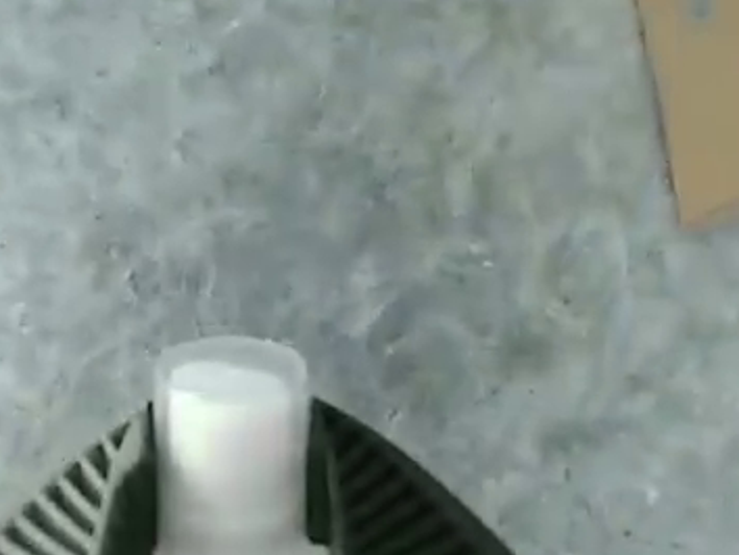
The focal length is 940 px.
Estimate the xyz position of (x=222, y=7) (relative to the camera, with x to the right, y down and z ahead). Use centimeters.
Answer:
(-3.0, -5.5, 19.4)

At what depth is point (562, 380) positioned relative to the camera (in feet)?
0.619

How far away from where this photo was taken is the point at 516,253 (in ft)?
0.628

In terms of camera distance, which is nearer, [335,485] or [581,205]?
[335,485]

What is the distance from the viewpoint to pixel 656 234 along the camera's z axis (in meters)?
0.195

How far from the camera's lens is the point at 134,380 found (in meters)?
0.179

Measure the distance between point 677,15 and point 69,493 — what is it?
147 mm

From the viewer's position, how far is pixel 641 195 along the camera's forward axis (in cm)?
19.6

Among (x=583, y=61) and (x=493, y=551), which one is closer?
(x=493, y=551)

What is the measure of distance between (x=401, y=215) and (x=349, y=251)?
0.042ft

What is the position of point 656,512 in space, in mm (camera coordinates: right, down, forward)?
(56, 46, 187)

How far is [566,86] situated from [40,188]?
0.353ft

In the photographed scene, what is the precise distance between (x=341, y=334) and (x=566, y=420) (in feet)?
0.155

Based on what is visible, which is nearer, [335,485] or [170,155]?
[335,485]

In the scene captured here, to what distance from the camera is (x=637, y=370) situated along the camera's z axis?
19.1 cm

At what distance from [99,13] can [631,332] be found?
0.408 ft

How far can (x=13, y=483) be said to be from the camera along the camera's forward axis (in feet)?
0.568

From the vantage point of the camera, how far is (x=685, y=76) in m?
0.191

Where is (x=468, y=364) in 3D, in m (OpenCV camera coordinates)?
(0.019, 0.017, 0.187)

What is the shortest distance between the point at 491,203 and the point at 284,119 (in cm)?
4.5

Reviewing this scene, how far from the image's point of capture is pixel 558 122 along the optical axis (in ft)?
0.646
